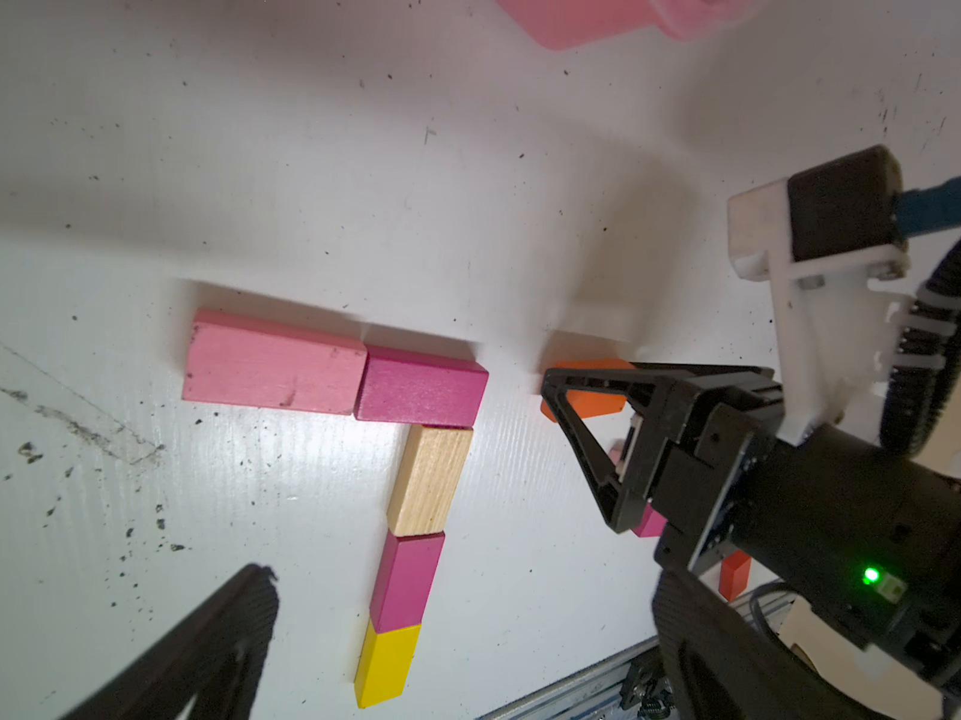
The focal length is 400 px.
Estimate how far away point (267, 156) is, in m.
0.138
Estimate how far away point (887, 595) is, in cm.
13.3
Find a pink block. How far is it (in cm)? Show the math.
Pixel: (255, 363)
Edges: (268, 407), (282, 324)
Size in pixels = √((282 − 268)² + (407 − 324)²) = 84 px
Actual size ≈ 3.0 cm
Distance from the camera = focal length × actual size / size in pixels = 400 × 3.0 / 84 = 14.3 cm
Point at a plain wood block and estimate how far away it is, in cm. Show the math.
Pixel: (435, 451)
Edges: (412, 535), (442, 428)
Size in pixels = √((442 − 412)² + (535 − 428)²) = 111 px
Actual size ≈ 5.9 cm
Distance from the camera = focal length × actual size / size in pixels = 400 × 5.9 / 111 = 21.3 cm
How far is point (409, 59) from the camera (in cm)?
14.6
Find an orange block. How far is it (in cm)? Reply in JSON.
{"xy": [584, 398], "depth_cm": 23.2}
